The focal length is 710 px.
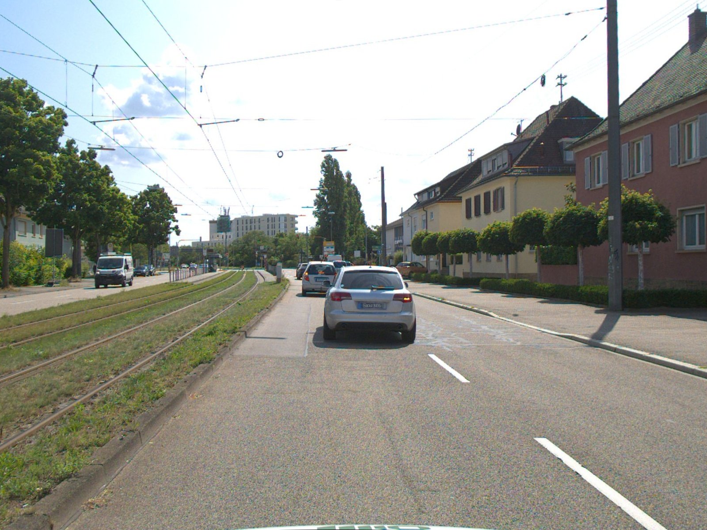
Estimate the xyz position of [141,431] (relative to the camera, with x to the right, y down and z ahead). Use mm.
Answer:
(-1791, 1341, 5983)

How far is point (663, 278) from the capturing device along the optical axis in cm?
2686

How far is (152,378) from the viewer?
9.01 m

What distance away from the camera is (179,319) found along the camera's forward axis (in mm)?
19056

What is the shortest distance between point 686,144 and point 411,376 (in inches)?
782

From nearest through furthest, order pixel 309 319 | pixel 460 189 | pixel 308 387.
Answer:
pixel 308 387 < pixel 309 319 < pixel 460 189

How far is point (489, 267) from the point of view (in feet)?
164

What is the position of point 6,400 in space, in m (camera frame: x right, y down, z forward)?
(-3.93, 1.46, 8.01)

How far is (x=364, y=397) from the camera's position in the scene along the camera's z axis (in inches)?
322

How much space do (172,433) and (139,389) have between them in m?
2.12

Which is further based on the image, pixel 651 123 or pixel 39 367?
pixel 651 123

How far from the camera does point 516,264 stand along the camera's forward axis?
45297 millimetres

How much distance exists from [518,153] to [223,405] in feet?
143

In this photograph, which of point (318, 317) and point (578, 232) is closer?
point (318, 317)

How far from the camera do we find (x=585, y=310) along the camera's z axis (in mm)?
22189

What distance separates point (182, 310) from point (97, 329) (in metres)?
6.80

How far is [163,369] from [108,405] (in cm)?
250

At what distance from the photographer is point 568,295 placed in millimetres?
27334

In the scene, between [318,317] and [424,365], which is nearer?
[424,365]

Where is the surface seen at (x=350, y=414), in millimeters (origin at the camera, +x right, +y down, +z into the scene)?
(-36, 1461, 7345)

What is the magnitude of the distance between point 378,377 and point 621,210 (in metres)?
15.4

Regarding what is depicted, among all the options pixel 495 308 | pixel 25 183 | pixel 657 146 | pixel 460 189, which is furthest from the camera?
pixel 460 189

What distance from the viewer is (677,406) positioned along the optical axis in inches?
316
